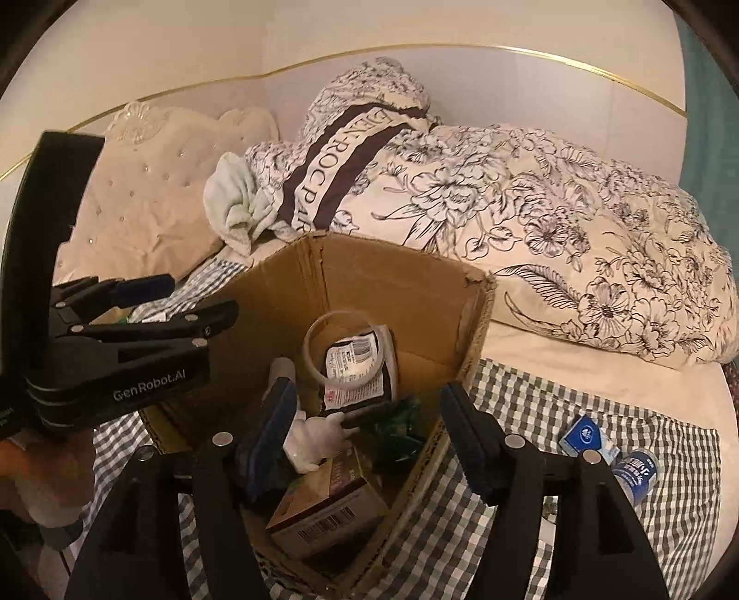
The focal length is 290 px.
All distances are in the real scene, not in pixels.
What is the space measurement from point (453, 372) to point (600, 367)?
246 millimetres

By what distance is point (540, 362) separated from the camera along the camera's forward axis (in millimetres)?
345

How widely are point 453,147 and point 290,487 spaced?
23.49 inches

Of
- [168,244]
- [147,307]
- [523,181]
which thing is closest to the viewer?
[523,181]

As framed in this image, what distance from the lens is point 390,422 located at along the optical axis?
25.9 cm

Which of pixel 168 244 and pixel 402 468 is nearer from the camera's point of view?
pixel 402 468

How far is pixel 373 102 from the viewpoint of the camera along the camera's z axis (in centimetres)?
48.8

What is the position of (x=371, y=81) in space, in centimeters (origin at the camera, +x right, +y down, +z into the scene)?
(0.5, -64.6, 61.3)

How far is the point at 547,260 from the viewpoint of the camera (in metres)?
0.334

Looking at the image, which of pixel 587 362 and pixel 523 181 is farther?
pixel 523 181

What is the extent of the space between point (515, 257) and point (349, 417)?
291 mm

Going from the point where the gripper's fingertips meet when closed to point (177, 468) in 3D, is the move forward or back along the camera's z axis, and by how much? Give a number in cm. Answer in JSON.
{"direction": "back", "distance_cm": 6.6}

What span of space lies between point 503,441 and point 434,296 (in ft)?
0.736

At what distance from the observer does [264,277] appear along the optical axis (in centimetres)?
29.2

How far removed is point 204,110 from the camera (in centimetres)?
101.1

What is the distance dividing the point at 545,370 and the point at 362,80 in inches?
32.63

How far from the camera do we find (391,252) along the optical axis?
29.0cm

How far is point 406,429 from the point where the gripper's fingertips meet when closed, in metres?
0.145

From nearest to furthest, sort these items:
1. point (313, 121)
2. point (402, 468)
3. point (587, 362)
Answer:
point (402, 468)
point (587, 362)
point (313, 121)

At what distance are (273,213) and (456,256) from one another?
0.410 metres

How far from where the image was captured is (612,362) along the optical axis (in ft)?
1.057

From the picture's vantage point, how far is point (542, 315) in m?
0.348

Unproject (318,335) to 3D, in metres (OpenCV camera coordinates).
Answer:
(-0.071, 0.036, 0.399)

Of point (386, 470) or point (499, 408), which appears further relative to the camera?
point (499, 408)

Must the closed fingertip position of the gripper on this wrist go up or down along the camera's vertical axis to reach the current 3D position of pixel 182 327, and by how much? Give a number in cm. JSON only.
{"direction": "up", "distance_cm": 2.8}

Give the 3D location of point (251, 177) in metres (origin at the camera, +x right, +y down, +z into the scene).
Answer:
(-0.291, -0.327, 0.609)

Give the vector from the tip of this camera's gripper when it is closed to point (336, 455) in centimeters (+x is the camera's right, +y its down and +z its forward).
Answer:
(-3.3, 10.2, 11.6)
